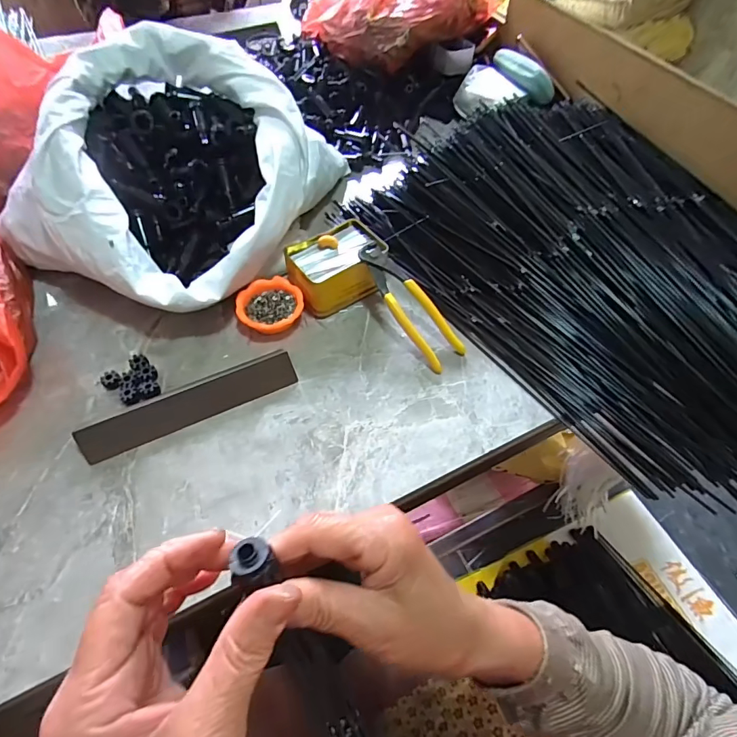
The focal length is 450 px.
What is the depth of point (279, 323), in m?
0.515
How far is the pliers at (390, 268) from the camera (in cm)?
50.8
